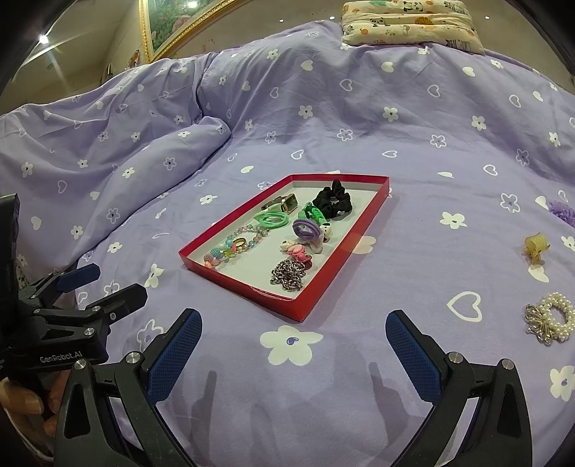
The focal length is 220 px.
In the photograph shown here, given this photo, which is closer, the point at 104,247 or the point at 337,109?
the point at 104,247

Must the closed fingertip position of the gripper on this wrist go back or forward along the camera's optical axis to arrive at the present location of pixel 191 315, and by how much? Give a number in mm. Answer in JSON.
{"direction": "back", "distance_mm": 29}

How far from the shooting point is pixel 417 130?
438 millimetres

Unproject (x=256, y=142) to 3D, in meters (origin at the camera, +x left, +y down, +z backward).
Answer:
(0.118, -0.341, -0.666)

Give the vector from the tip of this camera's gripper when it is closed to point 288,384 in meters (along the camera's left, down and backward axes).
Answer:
(0.004, 0.053, 0.006)

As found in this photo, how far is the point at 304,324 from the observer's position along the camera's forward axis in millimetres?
178

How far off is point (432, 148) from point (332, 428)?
55.4 cm

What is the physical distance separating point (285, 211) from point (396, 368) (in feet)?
0.96

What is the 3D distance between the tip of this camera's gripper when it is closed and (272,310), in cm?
6.8

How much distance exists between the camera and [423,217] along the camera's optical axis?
270 millimetres

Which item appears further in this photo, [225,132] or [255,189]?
[225,132]

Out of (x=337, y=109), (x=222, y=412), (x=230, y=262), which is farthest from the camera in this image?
(x=337, y=109)

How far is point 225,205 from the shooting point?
17.37 inches

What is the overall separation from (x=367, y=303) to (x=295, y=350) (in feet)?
0.26

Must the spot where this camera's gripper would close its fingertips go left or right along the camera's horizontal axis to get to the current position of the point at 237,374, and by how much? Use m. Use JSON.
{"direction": "left", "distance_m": 0.040}

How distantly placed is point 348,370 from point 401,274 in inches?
4.61

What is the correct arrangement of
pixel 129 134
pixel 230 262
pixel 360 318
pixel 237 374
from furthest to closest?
pixel 129 134 → pixel 230 262 → pixel 360 318 → pixel 237 374

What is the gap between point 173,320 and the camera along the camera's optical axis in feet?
0.62

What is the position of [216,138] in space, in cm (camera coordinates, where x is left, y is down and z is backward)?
(28.1, -40.4, -72.2)

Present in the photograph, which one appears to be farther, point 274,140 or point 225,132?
point 225,132

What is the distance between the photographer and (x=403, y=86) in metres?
0.42

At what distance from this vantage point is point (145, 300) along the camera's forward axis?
0.465 ft

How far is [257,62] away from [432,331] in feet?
2.73

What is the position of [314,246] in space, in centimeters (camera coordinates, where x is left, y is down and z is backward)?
(-2.6, 0.0, -26.1)

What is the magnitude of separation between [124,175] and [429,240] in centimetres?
77.1

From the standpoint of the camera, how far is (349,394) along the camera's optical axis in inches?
4.39

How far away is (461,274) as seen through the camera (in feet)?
0.58
